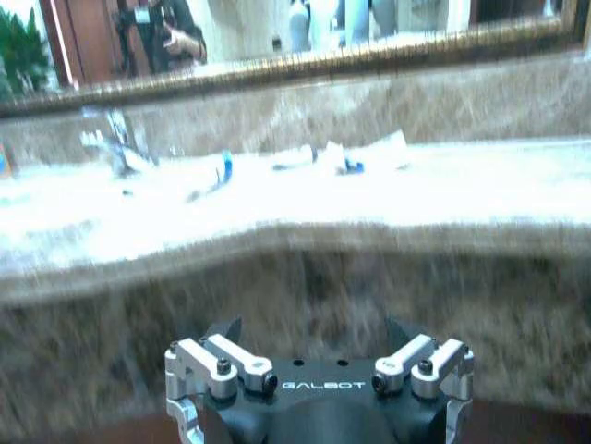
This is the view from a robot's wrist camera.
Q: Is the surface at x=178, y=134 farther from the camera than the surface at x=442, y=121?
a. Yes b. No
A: a
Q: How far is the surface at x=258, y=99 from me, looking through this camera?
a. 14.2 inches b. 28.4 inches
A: b
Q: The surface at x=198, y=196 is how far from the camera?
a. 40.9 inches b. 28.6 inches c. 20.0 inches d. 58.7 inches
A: c
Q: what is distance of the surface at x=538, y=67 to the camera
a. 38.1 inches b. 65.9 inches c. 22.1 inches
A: c
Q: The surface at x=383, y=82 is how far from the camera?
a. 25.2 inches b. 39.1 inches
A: a
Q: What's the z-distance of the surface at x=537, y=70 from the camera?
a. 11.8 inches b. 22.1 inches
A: b
